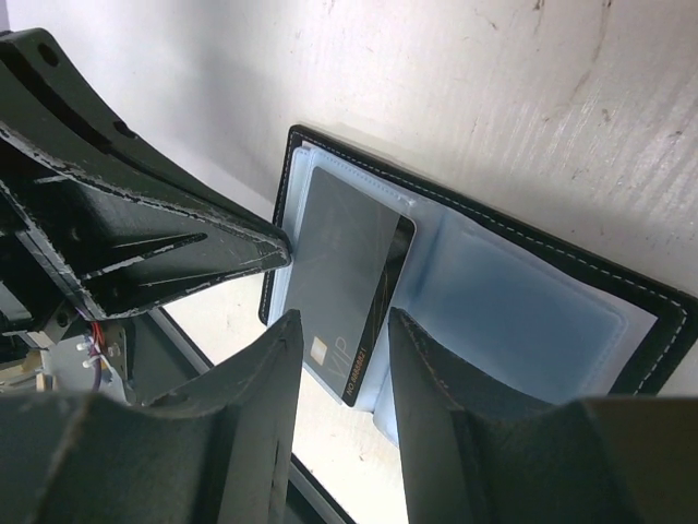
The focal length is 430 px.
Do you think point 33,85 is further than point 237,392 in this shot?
Yes

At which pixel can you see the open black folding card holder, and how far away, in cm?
(524, 317), 13.2 cm

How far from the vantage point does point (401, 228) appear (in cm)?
14.9

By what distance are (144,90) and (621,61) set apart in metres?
0.278

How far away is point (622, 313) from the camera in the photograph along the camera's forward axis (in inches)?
4.45

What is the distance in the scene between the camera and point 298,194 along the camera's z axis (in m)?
0.188

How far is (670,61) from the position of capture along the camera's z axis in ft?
0.317

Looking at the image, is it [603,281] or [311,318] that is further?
[311,318]

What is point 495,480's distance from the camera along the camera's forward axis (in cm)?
5.2

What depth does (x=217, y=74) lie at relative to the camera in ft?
0.720

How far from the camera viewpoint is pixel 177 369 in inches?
13.21

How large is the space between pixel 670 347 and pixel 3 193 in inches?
8.02

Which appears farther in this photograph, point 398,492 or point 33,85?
point 398,492

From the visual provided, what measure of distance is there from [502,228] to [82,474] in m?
0.123

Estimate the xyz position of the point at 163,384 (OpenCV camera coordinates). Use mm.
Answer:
(-158, 99, 358)

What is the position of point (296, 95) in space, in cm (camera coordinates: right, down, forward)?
(-2.3, -7.4, 18.3)

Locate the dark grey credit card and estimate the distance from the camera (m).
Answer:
[344,251], 0.171 m

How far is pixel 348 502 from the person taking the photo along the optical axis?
0.717 feet

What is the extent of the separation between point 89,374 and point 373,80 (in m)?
0.557
